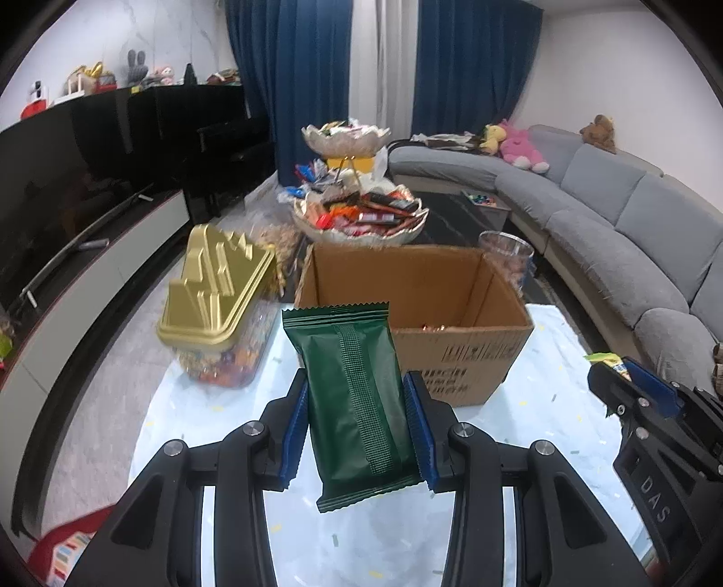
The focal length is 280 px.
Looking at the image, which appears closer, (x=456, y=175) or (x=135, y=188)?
(x=135, y=188)

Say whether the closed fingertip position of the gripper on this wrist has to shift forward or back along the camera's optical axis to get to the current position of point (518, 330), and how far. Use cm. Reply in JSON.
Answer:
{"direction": "forward", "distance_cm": 10.1}

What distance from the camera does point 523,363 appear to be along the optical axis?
0.383 metres

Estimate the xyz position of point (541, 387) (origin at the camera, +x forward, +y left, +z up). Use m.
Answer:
(0.346, -0.281, -0.123)

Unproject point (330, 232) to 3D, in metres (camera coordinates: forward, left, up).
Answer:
(0.466, 0.048, 0.128)

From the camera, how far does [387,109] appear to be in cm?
206.7

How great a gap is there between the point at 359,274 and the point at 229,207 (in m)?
2.161

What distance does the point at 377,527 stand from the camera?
221 mm

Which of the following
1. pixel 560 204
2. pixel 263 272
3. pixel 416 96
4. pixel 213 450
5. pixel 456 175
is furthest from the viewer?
pixel 416 96

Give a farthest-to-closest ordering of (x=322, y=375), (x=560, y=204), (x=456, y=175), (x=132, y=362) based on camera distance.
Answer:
(x=456, y=175) > (x=560, y=204) > (x=132, y=362) > (x=322, y=375)

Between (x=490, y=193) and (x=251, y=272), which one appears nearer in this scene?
(x=251, y=272)

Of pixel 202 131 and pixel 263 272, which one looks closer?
pixel 263 272

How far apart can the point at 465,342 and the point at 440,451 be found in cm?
18.4

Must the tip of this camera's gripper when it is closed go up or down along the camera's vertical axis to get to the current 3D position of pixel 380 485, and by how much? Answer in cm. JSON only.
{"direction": "down", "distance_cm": 3.7}

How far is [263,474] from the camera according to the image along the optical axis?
2.49 inches

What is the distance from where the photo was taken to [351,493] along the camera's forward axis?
91mm

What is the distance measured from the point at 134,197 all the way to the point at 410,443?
6.025ft

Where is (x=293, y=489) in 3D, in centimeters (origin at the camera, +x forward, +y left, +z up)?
(25.2, 7.1, -20.0)

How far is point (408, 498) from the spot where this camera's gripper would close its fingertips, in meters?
0.214

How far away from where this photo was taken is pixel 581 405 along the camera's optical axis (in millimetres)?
310

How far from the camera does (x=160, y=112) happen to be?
3.376 ft

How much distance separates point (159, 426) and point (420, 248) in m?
0.429

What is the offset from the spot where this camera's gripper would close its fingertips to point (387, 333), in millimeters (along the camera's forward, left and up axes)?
(2, -14, 22)

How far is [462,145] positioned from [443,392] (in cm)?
212.4

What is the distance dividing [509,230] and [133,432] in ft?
7.414

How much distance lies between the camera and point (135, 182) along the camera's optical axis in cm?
113.1

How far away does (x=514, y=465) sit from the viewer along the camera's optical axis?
62 mm
